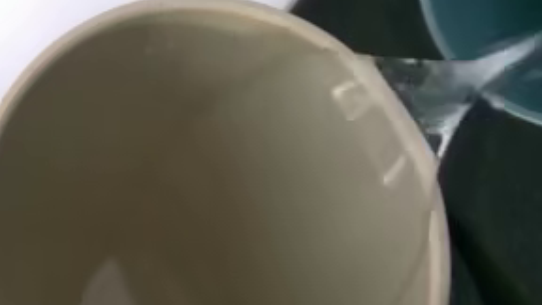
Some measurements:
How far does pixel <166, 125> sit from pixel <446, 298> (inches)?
2.2
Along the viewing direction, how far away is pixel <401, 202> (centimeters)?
9.7
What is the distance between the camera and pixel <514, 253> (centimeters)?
26.8
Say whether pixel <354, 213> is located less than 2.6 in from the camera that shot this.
Nope
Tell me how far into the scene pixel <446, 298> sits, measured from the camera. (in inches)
3.5
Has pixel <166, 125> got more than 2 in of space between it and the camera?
Yep
